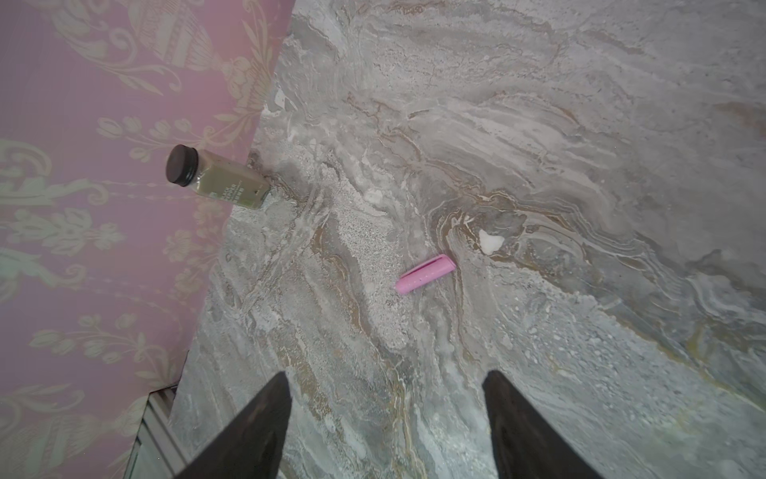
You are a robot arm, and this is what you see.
Scanning sideways across the image, starting from which edge, right or left, would the small dark-lidded bottle at (219, 178) turn up sooner? Return JSON. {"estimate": "left"}
Along the camera's left-right direction, which way would the small dark-lidded bottle at (219, 178) have to move to get farther from the pink cap at (437, 266): left or right? Return JSON. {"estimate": "left"}
To grab the pink cap at (437, 266), should the gripper head right or left in the camera's view? Return JSON. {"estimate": "right"}
